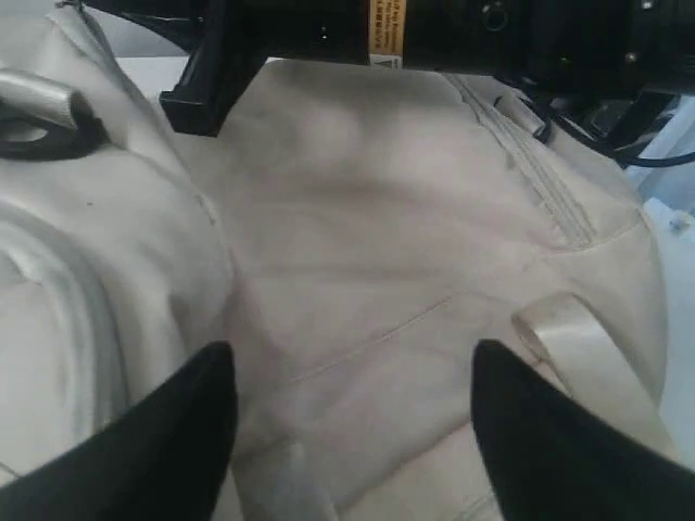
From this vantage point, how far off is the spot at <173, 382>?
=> around 9.6 centimeters
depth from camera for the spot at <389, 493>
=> around 26.8 centimeters
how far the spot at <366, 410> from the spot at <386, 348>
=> around 3.8 centimeters
